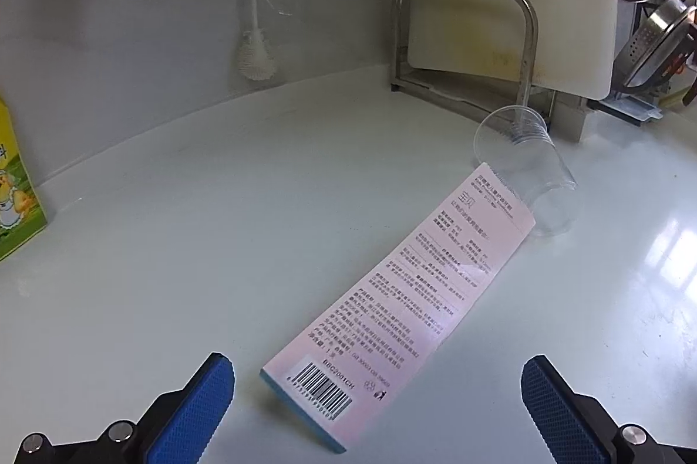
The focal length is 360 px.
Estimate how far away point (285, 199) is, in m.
0.280
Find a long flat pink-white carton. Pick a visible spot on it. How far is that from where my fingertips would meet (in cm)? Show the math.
Where the fingertips would meet: at (378, 350), depth ≈ 13.1 cm
Long flat pink-white carton: at (402, 310), depth ≈ 18.2 cm
Forward = object depth - fingertip depth = 18.2 - 13.1 = 5.1 cm
Right of the fingertips ≈ 1.2 cm
Down from the fingertips ≈ -0.7 cm
Distance = √(forward² + right² + down²) = √(5.1² + 1.2² + (-0.7)²) = 5.3 cm
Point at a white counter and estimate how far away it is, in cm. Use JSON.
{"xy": [144, 274], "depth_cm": 21.7}
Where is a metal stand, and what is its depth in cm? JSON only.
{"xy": [530, 50], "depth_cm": 29.1}
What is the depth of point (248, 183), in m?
0.299
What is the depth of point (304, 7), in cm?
34.9
